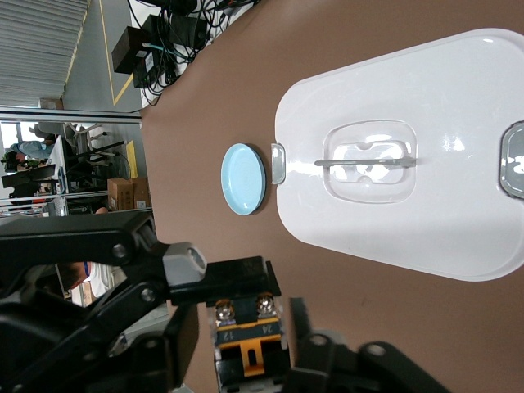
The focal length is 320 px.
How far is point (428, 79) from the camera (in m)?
0.312
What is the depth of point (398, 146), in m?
0.344
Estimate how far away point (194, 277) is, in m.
0.153
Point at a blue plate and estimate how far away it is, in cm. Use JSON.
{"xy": [242, 168], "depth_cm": 79.9}
